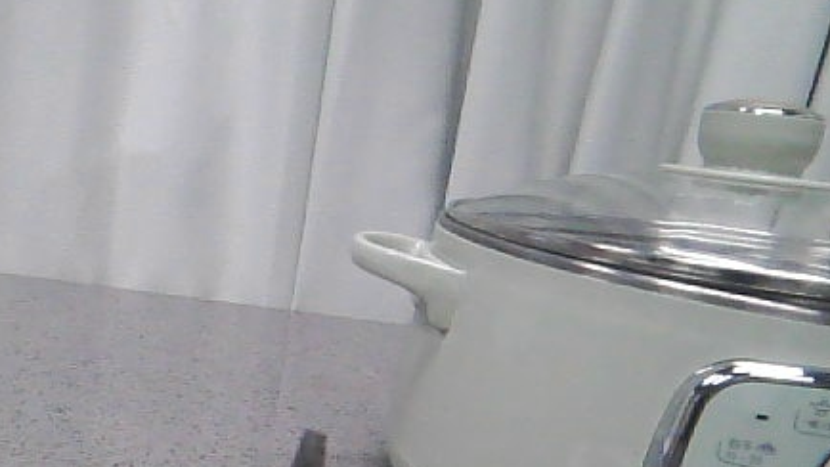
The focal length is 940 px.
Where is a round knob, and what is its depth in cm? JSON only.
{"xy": [760, 134], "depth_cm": 36.5}
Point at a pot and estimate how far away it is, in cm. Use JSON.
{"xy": [637, 446], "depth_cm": 30.3}
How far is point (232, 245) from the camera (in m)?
0.782
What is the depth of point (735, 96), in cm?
76.9
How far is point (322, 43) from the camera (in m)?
0.729
